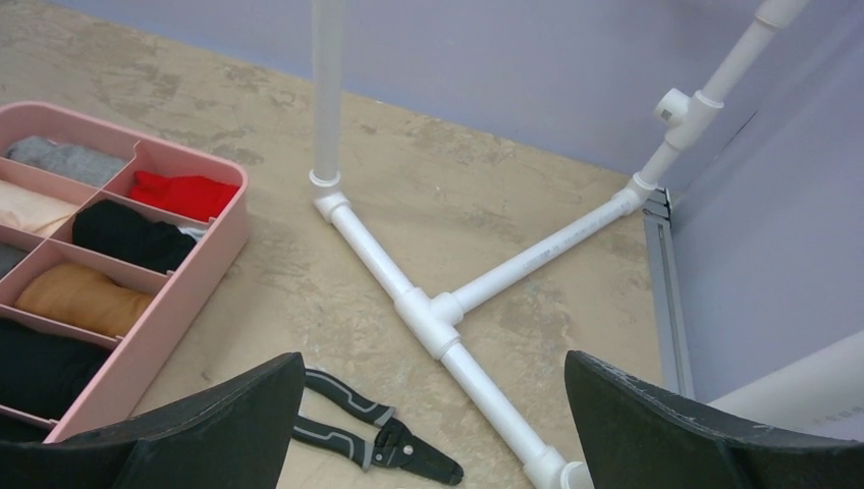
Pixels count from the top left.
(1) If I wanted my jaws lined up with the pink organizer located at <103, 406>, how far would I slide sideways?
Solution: About 22.7 centimetres left.
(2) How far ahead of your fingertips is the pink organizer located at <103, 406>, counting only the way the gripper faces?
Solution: About 6.9 centimetres, forward only.
